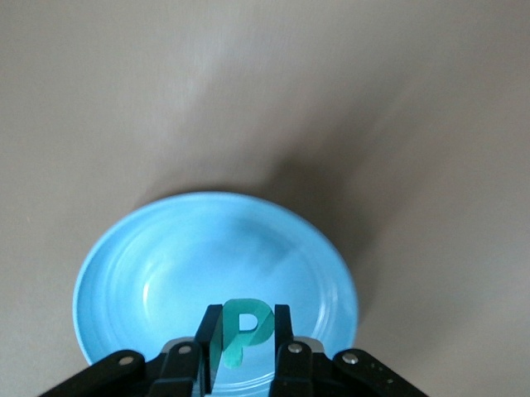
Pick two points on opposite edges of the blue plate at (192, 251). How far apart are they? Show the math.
Physical size ≈ 17.9 cm
Opposite edges: (77, 280), (347, 271)
Size in pixels = √((347 - 77)² + (280 - 271)²) = 270 px
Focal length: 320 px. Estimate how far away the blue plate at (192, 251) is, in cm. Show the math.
Depth = focal length · physical size / size in pixels = 320 · 17.9 / 270 = 21.2 cm
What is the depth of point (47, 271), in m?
0.23
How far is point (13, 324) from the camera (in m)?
0.25
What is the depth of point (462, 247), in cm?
24.1
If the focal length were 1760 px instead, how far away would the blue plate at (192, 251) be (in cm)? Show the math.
Depth = focal length · physical size / size in pixels = 1760 · 17.9 / 270 = 116.7 cm
